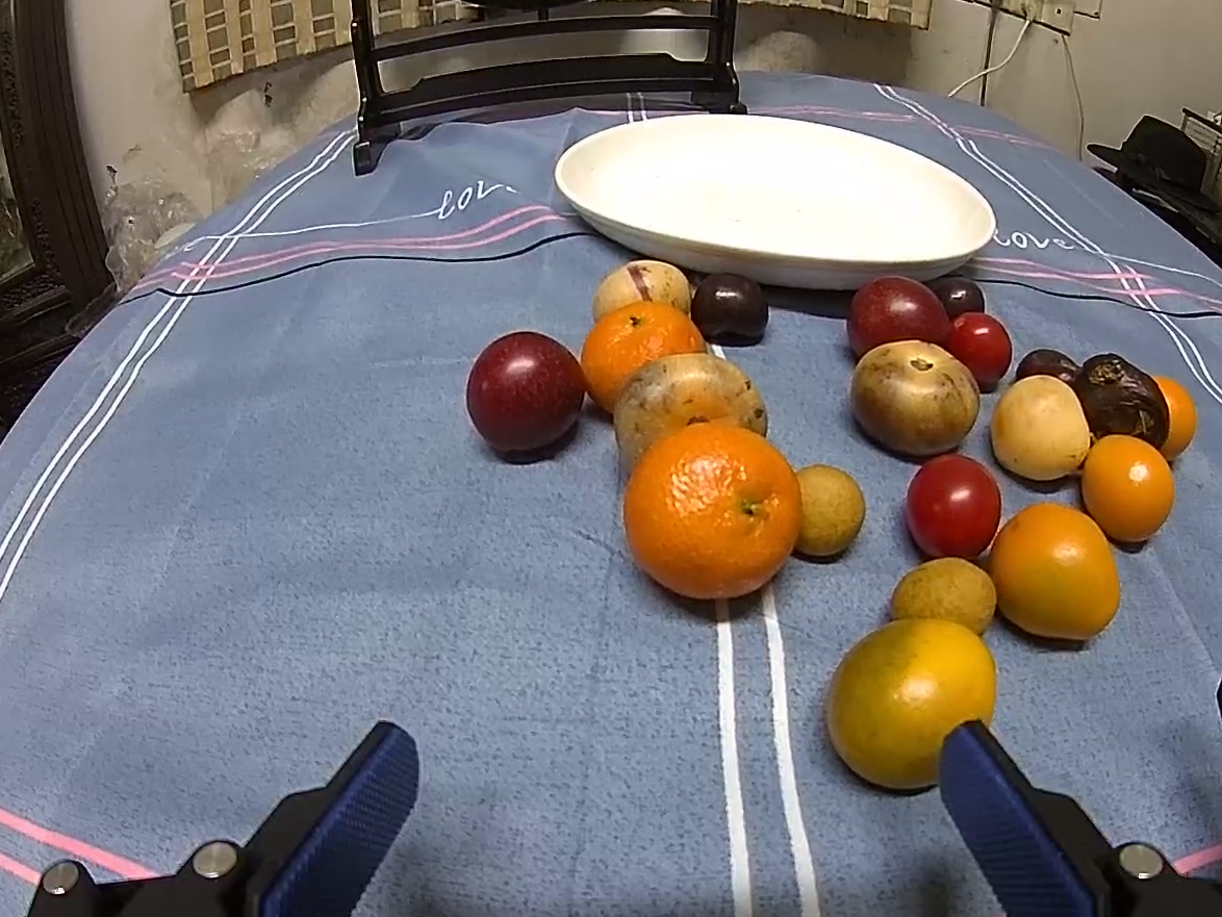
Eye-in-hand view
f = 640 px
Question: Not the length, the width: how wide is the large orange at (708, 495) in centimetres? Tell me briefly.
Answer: Probably around 4.4 cm.

